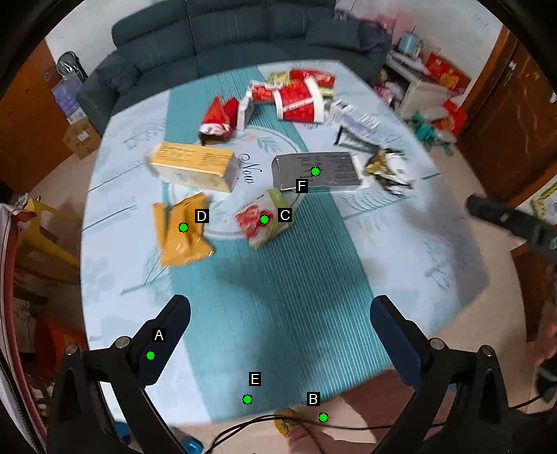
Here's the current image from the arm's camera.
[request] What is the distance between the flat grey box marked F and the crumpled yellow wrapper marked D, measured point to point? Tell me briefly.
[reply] 0.178 metres or so.
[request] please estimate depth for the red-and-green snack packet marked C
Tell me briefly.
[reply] Roughly 0.239 metres from the viewpoint.
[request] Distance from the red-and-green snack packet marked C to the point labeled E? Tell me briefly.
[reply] Around 0.208 metres.
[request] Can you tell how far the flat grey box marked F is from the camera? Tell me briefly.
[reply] Depth: 0.267 metres.
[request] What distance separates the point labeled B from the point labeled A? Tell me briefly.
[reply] Roughly 0.959 metres.
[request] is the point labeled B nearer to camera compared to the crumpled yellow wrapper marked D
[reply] No.
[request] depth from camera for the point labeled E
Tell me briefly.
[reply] The camera is 0.186 metres from the point labeled E.
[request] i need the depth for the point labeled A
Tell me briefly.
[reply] 0.063 metres.
